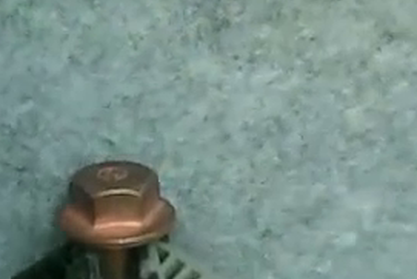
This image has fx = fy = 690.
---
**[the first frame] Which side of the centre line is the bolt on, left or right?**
Left

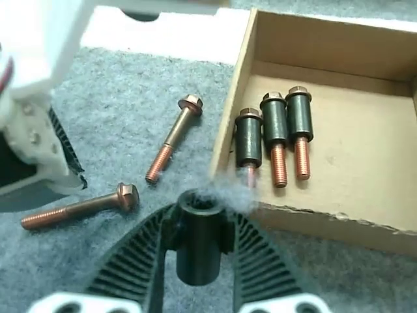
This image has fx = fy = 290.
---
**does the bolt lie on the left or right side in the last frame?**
Left

